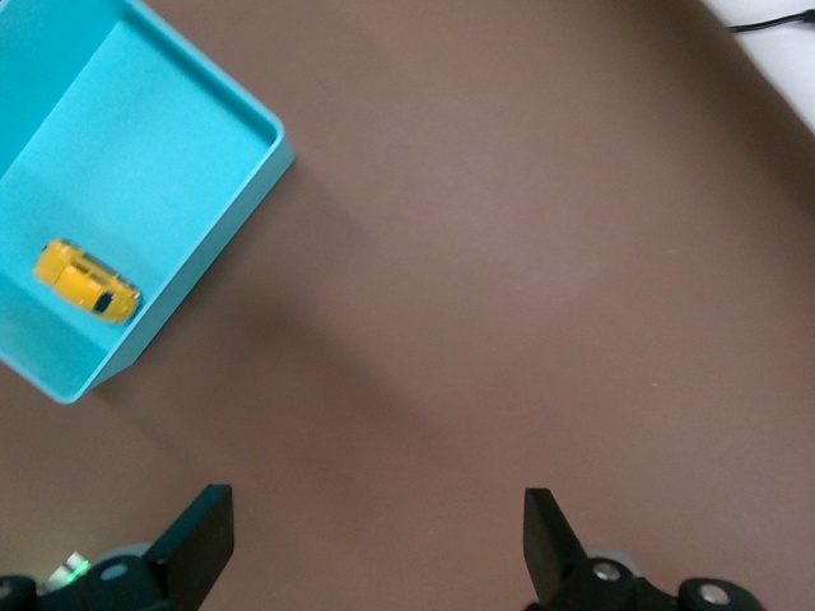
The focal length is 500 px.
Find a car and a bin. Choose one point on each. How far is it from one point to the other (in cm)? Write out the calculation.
Car: at (87, 281), depth ≈ 48.4 cm
Bin: at (129, 153), depth ≈ 50.8 cm
Difference across the image ≈ 13.8 cm
Depth difference = 50.8 − 48.4 = 2.4 cm
Straight-line distance = √(difference across the image² + depth difference²) = √(13.8² + 2.4²) = 14.0 cm
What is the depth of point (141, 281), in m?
0.524
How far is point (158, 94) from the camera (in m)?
0.501
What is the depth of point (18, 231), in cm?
51.8
